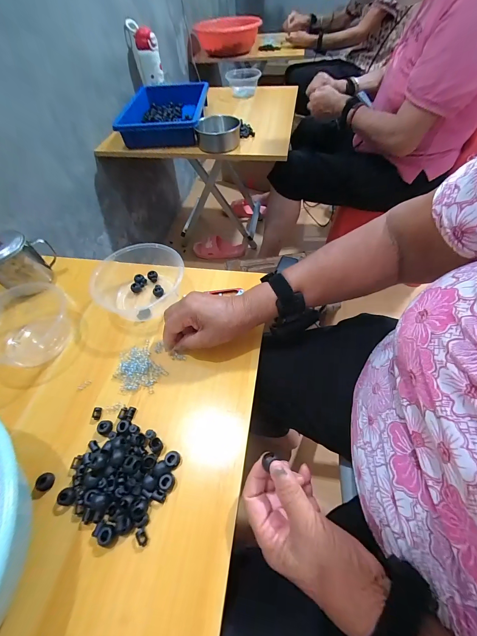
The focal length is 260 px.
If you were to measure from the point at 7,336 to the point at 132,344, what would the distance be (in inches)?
7.74

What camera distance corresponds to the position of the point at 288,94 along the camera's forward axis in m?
1.058

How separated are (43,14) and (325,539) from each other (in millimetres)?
1244

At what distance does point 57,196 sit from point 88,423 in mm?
686

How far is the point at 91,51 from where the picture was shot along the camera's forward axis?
0.818m

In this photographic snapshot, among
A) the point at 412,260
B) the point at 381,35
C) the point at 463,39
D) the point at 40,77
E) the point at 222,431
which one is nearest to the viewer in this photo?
the point at 412,260

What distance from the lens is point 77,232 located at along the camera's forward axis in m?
0.782

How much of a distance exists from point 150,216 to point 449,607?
1.274 metres

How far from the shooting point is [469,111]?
2.026 ft

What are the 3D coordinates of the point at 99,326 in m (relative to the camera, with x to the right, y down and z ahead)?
(-0.223, 0.014, 0.423)

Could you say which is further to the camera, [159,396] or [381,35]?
[381,35]

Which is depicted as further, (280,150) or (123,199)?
(123,199)

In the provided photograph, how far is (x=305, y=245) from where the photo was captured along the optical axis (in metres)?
1.223

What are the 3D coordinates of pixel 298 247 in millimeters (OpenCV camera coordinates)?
(272, -320, 1200)

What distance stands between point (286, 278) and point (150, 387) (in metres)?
0.235

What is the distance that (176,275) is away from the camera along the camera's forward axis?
1.553 ft

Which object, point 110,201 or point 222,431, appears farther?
point 110,201

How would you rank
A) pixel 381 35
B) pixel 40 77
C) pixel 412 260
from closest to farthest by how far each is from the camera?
pixel 412 260
pixel 40 77
pixel 381 35

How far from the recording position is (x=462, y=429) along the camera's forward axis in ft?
0.558

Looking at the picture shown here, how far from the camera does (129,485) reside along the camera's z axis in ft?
0.921

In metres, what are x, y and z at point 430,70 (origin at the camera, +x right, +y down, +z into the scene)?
(0.420, -0.543, 0.581)

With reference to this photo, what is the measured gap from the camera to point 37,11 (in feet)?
2.289

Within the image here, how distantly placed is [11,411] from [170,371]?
0.700ft
